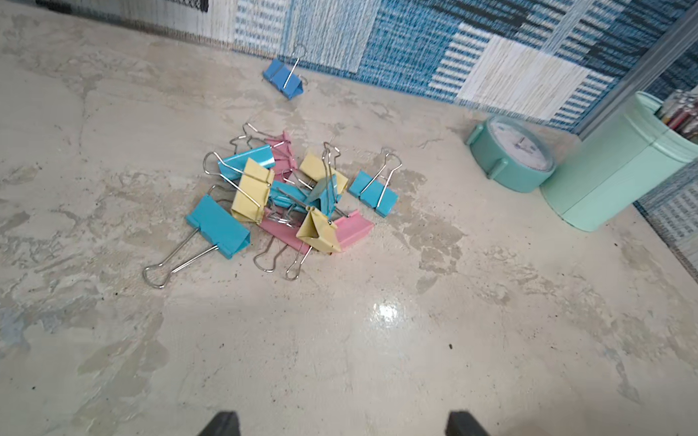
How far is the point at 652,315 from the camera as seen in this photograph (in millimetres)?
442

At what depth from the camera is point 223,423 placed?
0.083 metres

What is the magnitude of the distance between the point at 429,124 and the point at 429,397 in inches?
15.50

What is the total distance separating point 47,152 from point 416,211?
1.168 ft

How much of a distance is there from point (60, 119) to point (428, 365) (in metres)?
0.388

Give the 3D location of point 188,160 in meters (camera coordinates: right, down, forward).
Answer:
(-0.157, -0.051, 0.329)

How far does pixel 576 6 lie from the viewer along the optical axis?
22.46 inches

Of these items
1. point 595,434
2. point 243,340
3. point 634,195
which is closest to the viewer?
point 243,340

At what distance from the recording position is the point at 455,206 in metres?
0.434

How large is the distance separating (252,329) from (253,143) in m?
0.202

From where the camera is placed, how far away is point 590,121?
0.751m

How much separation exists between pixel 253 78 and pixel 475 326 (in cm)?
39.0

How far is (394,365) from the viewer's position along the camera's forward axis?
272 mm

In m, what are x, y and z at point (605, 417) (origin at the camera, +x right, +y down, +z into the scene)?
(0.245, 0.179, 0.314)

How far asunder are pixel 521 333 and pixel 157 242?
352mm

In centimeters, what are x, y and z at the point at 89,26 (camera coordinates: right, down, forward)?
(-30.6, -21.0, 40.4)

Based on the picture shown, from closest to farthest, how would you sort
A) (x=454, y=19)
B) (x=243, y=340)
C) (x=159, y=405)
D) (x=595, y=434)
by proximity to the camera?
(x=159, y=405)
(x=243, y=340)
(x=595, y=434)
(x=454, y=19)

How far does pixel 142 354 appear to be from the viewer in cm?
21.6

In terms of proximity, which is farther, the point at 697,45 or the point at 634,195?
the point at 697,45

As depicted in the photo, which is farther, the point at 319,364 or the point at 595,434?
the point at 595,434

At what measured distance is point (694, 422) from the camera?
351 mm

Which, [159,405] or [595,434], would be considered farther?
[595,434]

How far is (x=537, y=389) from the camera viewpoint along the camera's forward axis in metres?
0.306
